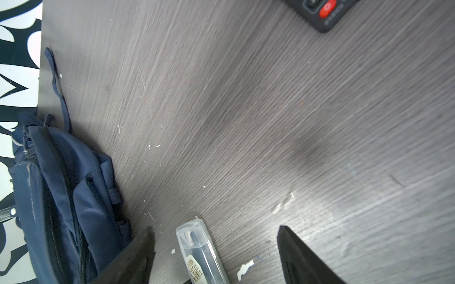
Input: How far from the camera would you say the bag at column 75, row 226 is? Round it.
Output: I'd say 23 cm.
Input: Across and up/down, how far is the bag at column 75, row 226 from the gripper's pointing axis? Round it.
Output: Go 20 cm to the left and 11 cm down.
